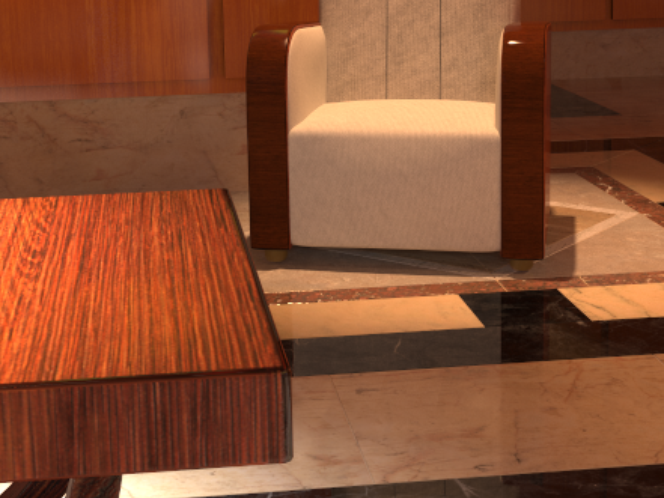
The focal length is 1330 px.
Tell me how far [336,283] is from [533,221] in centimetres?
50

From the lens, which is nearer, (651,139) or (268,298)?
(268,298)

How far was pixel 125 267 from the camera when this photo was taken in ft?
4.73

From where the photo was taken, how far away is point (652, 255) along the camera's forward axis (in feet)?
11.4

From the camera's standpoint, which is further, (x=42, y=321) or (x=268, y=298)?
(x=268, y=298)

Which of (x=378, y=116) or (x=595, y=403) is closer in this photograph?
(x=595, y=403)

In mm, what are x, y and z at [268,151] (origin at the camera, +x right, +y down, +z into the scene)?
(-158, -245, 3329)

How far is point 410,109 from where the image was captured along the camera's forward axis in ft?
11.1

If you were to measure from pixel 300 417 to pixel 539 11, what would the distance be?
4.41 m

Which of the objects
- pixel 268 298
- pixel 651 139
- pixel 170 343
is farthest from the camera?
pixel 651 139

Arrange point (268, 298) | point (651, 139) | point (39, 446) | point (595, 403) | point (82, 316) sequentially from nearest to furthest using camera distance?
point (39, 446), point (82, 316), point (595, 403), point (268, 298), point (651, 139)

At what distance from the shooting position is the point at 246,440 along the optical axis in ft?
3.75

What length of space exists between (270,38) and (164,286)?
2027mm

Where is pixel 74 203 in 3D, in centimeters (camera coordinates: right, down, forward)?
(-34, -6, 174)

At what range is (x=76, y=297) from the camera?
1.34 m

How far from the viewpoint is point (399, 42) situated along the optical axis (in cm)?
360

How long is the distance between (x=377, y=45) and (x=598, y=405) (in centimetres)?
145

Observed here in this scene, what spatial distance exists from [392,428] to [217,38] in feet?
6.67

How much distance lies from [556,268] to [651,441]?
106cm

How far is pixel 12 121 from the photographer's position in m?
4.11

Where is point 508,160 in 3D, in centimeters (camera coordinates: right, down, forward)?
(42, -22, 323)

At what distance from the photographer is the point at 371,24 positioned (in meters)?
3.61

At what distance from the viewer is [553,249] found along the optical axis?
3.53 m
